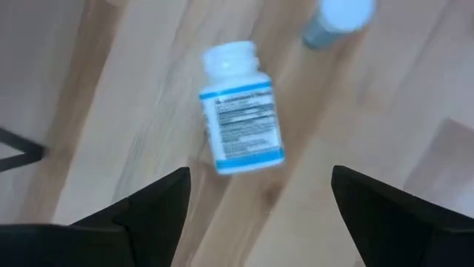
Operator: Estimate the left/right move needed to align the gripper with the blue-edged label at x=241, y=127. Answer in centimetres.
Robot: 0.9 to the left
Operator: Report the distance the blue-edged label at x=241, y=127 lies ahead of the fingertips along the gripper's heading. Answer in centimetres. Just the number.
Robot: 5.3
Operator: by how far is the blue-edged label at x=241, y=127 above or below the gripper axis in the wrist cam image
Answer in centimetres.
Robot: 0.7 up
